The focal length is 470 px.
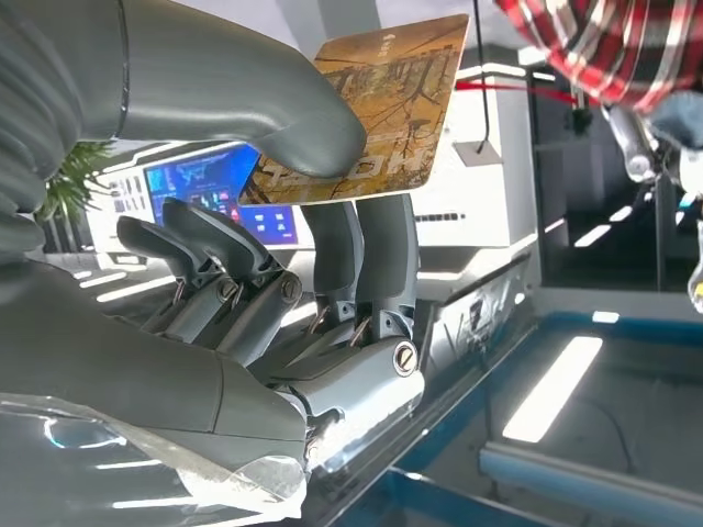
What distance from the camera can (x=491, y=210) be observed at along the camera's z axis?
4.700 meters

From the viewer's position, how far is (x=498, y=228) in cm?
470.2

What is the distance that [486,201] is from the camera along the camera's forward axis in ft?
15.449

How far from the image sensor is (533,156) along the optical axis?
4966mm
